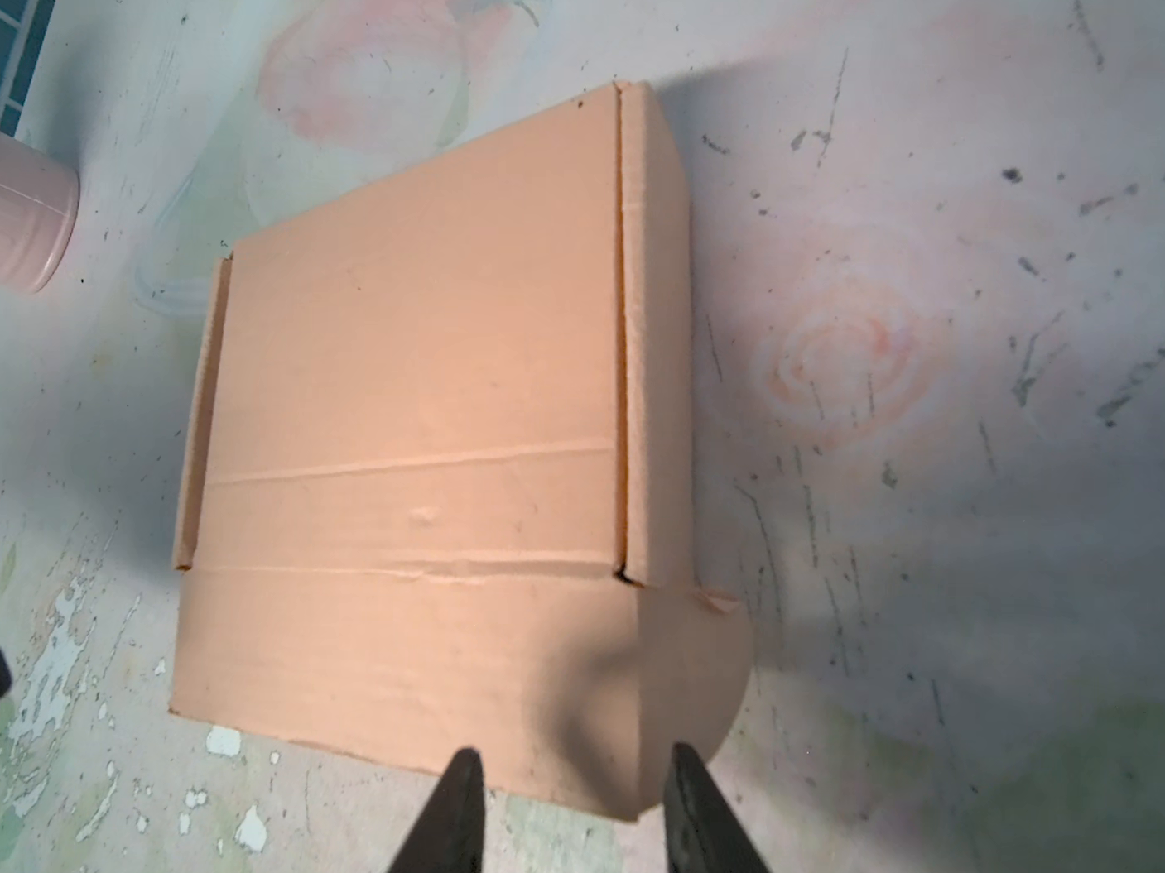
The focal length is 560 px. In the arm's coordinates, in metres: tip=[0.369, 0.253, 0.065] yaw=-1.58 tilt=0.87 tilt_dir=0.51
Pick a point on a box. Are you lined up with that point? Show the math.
Box: at (437, 526)
Where the gripper would land if it went straight down: (589, 760)
Error right in the image ≈ -0.035 m
Error up in the image ≈ 0.042 m
Image right, in the arm's axes = (cos(yaw), sin(yaw)) = (cos(-1.58), sin(-1.58)) = (-0.009, -1.000)
Image up, in the arm's axes = (-sin(yaw), cos(yaw)) = (1.000, -0.009)
Move = error right × image right + error up × image up = -0.035 × (-0.009, -1.000) + 0.042 × (1.000, -0.009) = (0.042, 0.035) m
Goal = tip + move = (0.369, 0.253) + (0.042, 0.035) = (0.411, 0.288) m
Distance to move = √(0.042² + 0.035²) = 0.055 m
Lined up (within 0.02 m)? 0.055 ≥ 0.02, so no
